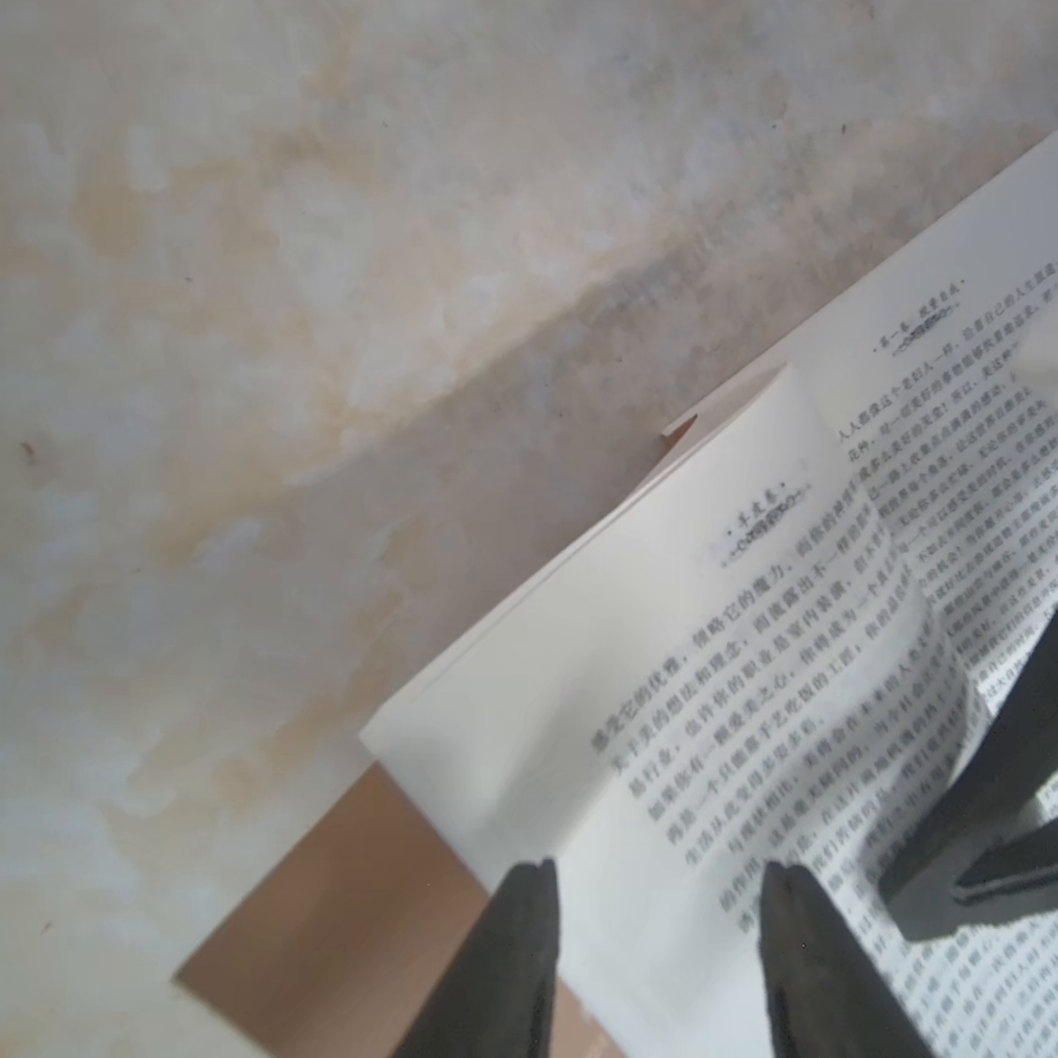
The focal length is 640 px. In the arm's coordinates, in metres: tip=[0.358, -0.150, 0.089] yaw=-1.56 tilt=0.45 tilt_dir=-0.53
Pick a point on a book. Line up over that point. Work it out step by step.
Book: at (724, 696)
Going straight down, the gripper lands at: (603, 797)
Gap right in the image ≈ 0.025 m
Gap up in the image ≈ 0.012 m
Image right, in the arm's axes = (cos(yaw), sin(yaw)) = (cos(-1.56), sin(-1.56)) = (0.011, -1.000)
Image up, in the arm's axes = (-sin(yaw), cos(yaw)) = (1.000, 0.011)
Move = gap right × image right + gap up × image up = 0.025 × (0.011, -1.000) + 0.012 × (1.000, 0.011) = (0.012, -0.025) m
Target = tip + move = (0.358, -0.150) + (0.012, -0.025) = (0.370, -0.175) m
Length of the move = √(0.012² + (-0.025)²) = 0.028 m
Lined up before moving (within 0.02 m)? 0.028 ≥ 0.02, so no
